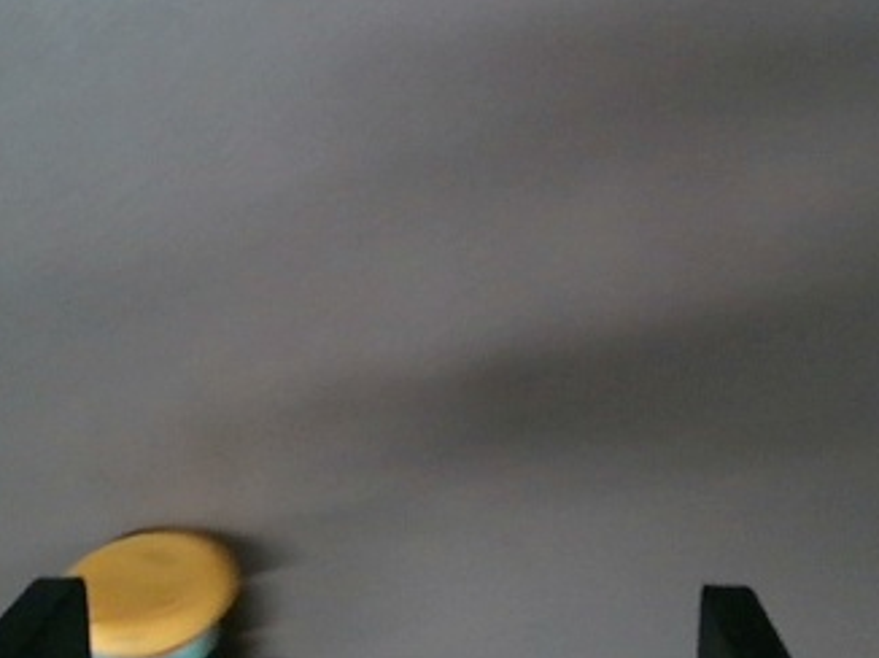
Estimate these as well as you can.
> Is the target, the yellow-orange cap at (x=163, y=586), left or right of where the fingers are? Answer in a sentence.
Relative to the gripper, the yellow-orange cap at (x=163, y=586) is on the left.
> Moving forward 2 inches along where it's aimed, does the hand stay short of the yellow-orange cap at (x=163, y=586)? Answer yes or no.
Yes.
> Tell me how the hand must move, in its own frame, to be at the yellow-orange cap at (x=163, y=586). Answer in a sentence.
Using the gripper's own axes, the move from the fingertips to the yellow-orange cap at (x=163, y=586) is 2.3 inches to the left, 1.0 inches down and 2.6 inches forward.
